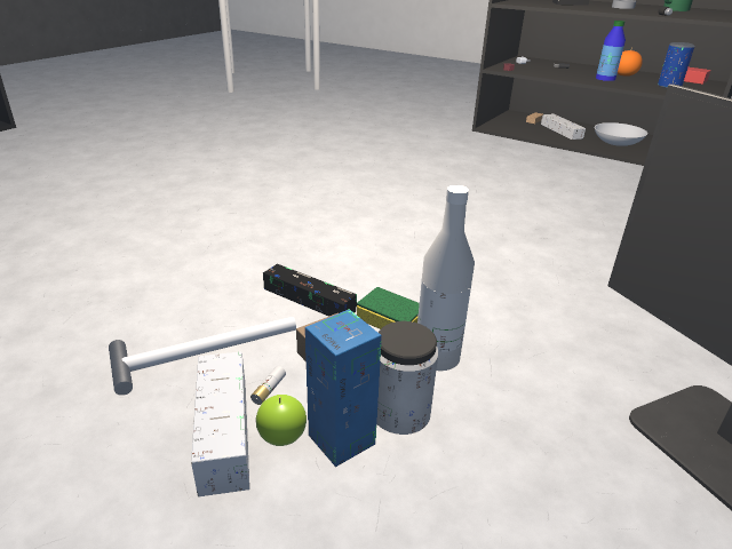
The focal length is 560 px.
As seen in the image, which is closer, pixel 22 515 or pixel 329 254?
pixel 22 515

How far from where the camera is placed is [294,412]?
0.748m

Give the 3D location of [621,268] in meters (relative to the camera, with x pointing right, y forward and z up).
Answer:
(0.395, 0.888, 0.010)

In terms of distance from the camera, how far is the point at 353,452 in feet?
2.479

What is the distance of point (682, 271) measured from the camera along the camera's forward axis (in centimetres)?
79.5

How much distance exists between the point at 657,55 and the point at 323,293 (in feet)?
5.048

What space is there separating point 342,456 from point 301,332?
233 millimetres

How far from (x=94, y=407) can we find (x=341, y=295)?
0.443 m

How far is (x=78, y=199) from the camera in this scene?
1441 millimetres

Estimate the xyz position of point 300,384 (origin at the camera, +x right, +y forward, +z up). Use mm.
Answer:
(-104, 877, -173)

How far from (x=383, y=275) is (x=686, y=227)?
56.0 cm

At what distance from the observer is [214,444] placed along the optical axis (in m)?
0.687

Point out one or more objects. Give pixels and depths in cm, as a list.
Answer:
- bottle (447, 281): 82.8 cm
- box (308, 291): 103.4 cm
- jar (406, 376): 73.5 cm

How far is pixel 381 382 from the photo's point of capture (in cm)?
75.9

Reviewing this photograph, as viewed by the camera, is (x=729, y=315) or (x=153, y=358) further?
(x=153, y=358)

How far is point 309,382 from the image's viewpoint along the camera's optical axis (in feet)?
2.394

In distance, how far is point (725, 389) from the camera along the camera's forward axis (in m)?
0.905

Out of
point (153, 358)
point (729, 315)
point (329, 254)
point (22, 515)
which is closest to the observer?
point (22, 515)
